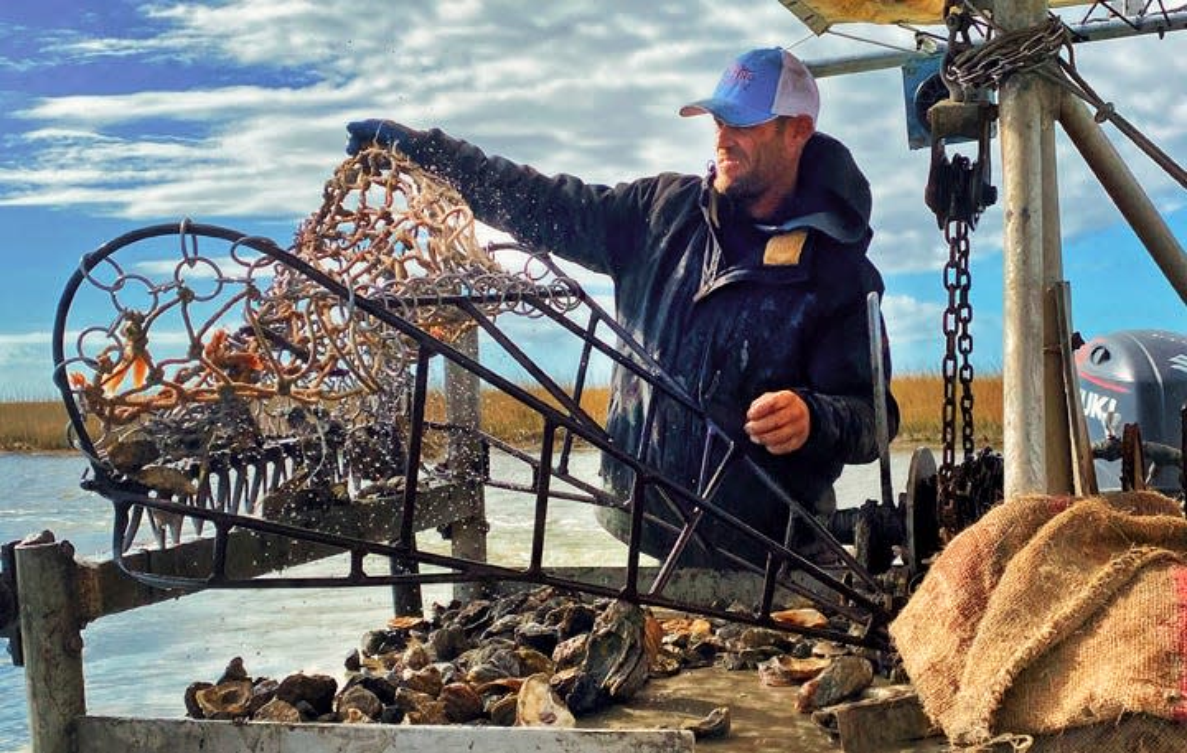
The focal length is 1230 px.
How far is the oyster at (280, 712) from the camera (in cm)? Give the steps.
Opposite edges: (253, 717), (302, 720)
Real size ≈ 13.4 cm
Size in the image = sqrt((302 - 253)^2 + (720 - 717)^2) = 49 px
Depth = focal length * real size / size in the image = 1230 * 13.4 / 49 = 336.4 cm
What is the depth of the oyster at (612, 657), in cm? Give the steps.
Opposite edges: (616, 600), (616, 700)
Real size ≈ 28.7 cm
Size in the image = 700 - 600 = 100 px
Depth = focal length * real size / size in the image = 1230 * 28.7 / 100 = 353.0 cm
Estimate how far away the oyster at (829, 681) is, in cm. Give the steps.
Opposite edges: (795, 701), (874, 672)
Real size ≈ 22.5 cm
Size in the image = sqrt((874 - 795)^2 + (701 - 672)^2) = 84 px
Depth = focal length * real size / size in the image = 1230 * 22.5 / 84 = 329.5 cm
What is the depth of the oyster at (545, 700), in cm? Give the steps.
Opposite edges: (515, 720), (576, 720)
Real size ≈ 16.0 cm
Size in the image = 576 - 515 = 61 px
Depth = focal length * real size / size in the image = 1230 * 16.0 / 61 = 322.6 cm
